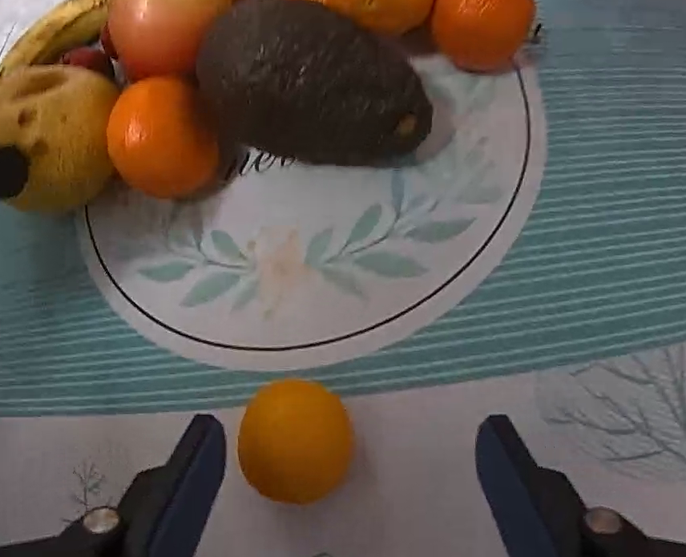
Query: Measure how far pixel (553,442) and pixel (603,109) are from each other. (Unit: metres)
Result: About 0.130 metres
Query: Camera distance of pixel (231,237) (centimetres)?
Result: About 17.6 centimetres
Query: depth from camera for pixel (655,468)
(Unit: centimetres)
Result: About 12.4 centimetres
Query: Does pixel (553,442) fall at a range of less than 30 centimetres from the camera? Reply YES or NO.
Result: YES
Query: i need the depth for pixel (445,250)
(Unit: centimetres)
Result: About 16.0 centimetres
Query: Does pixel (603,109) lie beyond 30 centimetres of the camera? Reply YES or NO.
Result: NO
